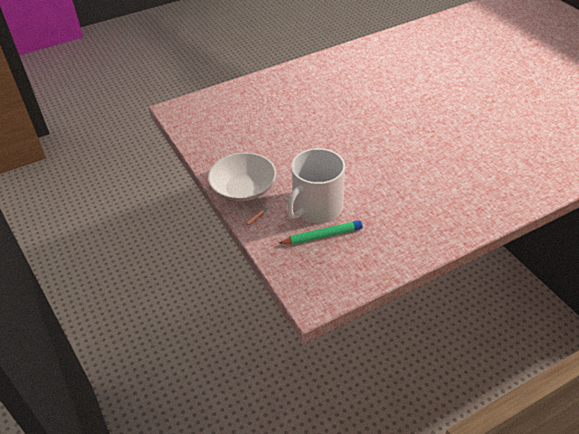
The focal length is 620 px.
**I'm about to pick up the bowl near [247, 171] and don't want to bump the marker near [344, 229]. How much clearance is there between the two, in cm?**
9.9

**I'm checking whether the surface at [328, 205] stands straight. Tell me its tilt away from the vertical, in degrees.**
0

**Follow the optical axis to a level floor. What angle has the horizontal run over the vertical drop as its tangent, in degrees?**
44

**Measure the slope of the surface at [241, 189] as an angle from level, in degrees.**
0

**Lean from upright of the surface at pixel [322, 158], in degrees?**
0

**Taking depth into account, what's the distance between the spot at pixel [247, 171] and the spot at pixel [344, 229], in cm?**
23.5

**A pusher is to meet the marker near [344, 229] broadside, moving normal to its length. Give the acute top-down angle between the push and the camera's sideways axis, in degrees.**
76

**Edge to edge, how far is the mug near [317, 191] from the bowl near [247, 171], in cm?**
3.8

